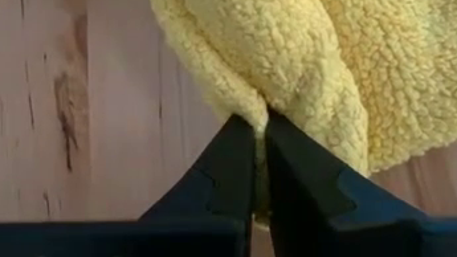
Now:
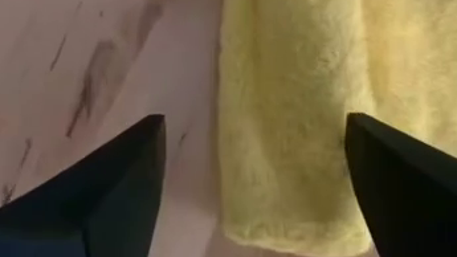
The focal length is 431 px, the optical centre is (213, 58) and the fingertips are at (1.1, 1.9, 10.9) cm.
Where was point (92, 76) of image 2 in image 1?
[63, 111]
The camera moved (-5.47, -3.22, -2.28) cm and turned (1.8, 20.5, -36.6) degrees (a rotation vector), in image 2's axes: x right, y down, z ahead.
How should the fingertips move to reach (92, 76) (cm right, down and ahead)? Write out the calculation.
Match in image 1: (63, 111)
Lens distortion: small
Corrected for the turn = (63, 111) rotated by (-1.8, -20.5, 36.6) degrees = (-141, -41)
Disparity in x = -141 - 92 = -233 px
Pixels from centre = -141 - 213 = -354 px
Depth = (focal length * move right - pixels from centre * move ahead) / disparity = (431 * (-5.47) - (-354) * (-2.28)) / (-233) = (-2357.57 - 807.12) / (-233) = -3164.69 / (-233) = 13.6 cm
Right of the camera = (x - centre x) * depth / focal length = (92 - 213) * 13.6 / 431 = -3.8 cm
Down from the camera = (y - centre y) * depth / focal length = (76 - 58) * 13.6 / 431 = 0.6 cm
Offset = (right, down, depth) - fingertips = (-3.8, 0.6, 13.6) - (1.1, 1.9, 10.9) = (-4.9, -1.3, 2.7) cm
Between the fingers? no
